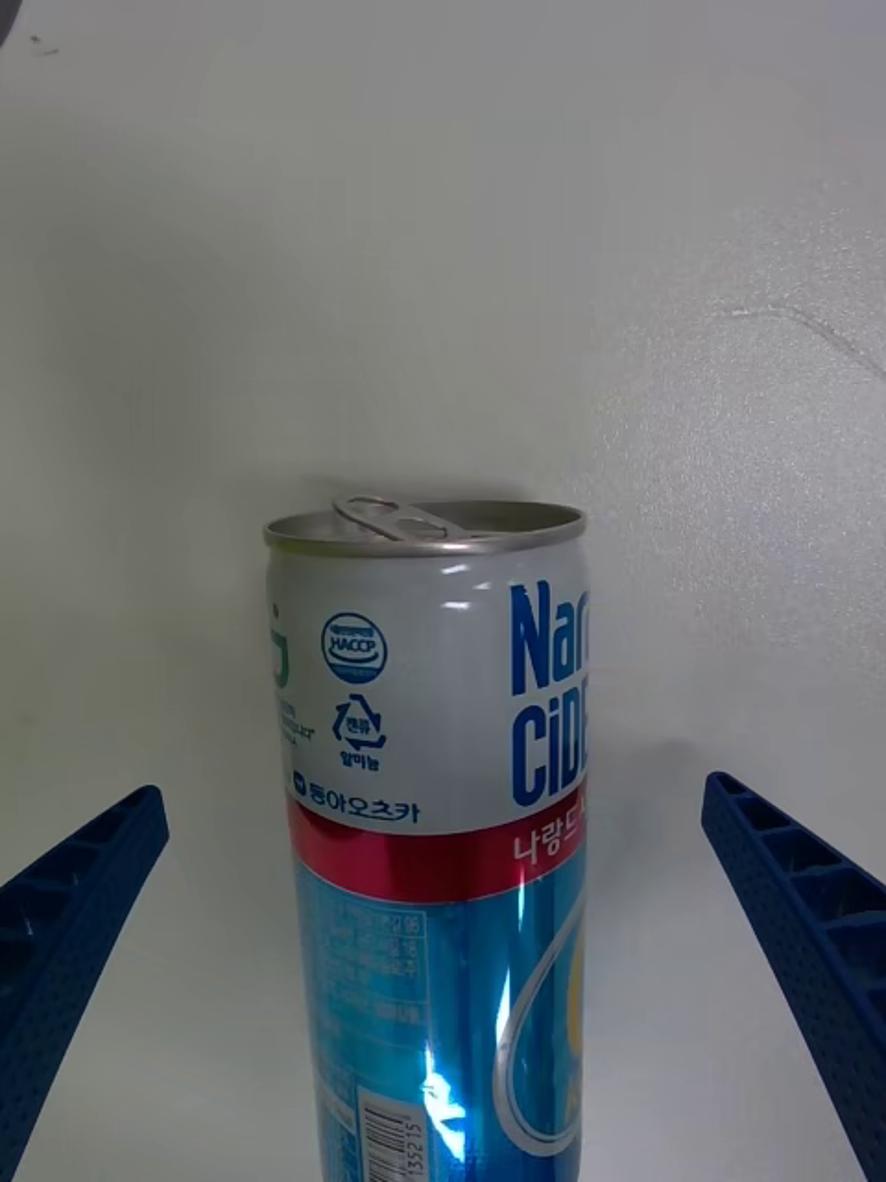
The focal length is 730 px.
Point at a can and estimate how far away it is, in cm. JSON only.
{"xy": [432, 708], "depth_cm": 9.8}
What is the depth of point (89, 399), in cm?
14.7
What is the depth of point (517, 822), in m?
0.105
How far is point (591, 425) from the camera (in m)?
0.136
